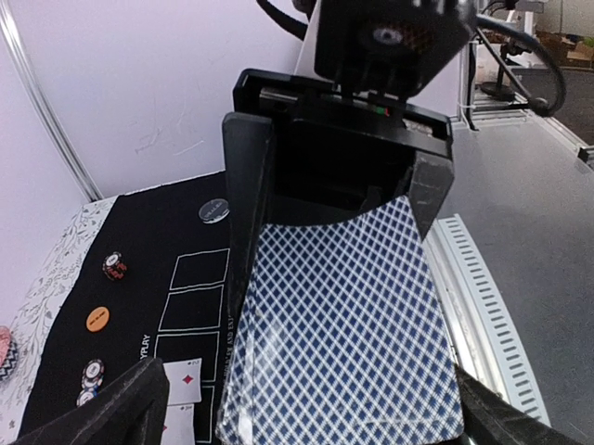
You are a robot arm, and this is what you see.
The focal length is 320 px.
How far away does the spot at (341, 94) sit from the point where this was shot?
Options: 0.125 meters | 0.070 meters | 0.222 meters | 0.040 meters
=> 0.125 meters
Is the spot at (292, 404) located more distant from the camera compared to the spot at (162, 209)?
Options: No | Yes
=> No
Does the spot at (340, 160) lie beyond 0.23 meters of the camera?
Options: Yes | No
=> No
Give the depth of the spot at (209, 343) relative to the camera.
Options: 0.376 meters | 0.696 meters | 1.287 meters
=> 0.376 meters
